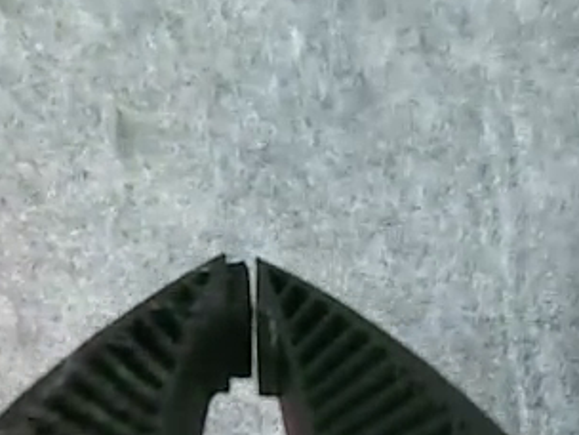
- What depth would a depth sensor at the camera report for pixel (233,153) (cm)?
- 23.5 centimetres from the camera.
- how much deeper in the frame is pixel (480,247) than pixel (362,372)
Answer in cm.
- By about 12.6 centimetres.
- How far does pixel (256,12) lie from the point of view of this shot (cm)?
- 22.3 centimetres from the camera.
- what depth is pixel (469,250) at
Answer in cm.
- 23.7 centimetres or so.
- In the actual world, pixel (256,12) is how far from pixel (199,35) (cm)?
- 1.6 centimetres or so.
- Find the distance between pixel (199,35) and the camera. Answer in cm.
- I'd say 22.6 centimetres.
